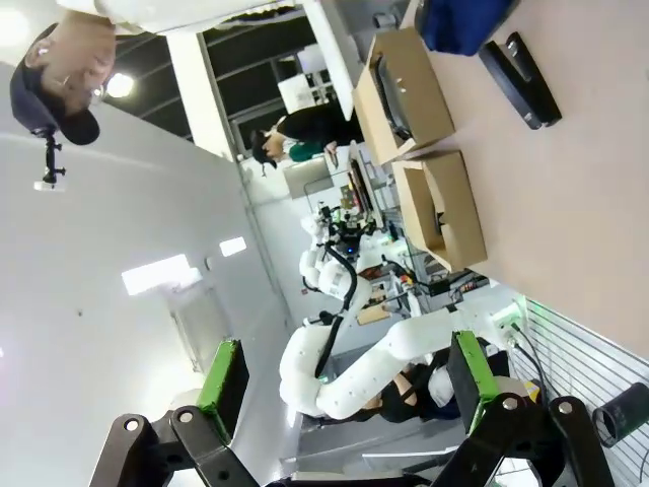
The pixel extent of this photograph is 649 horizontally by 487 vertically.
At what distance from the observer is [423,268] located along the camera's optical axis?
2412 millimetres

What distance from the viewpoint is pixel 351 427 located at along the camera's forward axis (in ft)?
14.62

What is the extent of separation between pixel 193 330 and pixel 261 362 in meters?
1.52

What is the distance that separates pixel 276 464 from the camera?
3.55 meters

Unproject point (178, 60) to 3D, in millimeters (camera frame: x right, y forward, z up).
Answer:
(-2507, 5458, 3297)

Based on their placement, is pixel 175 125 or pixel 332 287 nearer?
pixel 332 287

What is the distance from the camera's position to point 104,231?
7.309ft

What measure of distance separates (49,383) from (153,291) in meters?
1.30

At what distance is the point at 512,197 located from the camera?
0.54m

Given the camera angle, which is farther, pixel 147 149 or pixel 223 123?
pixel 223 123

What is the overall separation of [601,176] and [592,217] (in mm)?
58

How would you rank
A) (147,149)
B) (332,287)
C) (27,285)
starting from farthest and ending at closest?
(147,149)
(27,285)
(332,287)

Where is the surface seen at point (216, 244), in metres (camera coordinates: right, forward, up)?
(-1.278, 4.263, 0.092)

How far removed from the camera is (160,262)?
2.85m

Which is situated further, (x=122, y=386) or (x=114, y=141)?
(x=114, y=141)

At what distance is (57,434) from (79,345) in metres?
0.54

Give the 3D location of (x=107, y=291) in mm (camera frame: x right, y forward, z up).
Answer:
(-1377, 2074, -254)

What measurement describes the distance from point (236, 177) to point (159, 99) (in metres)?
1.91

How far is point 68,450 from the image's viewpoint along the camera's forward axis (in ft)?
4.20

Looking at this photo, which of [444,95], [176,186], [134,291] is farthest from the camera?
[176,186]

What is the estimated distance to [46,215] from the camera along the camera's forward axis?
1.68m

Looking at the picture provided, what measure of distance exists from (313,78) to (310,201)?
2.01 metres

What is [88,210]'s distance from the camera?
2.10 meters
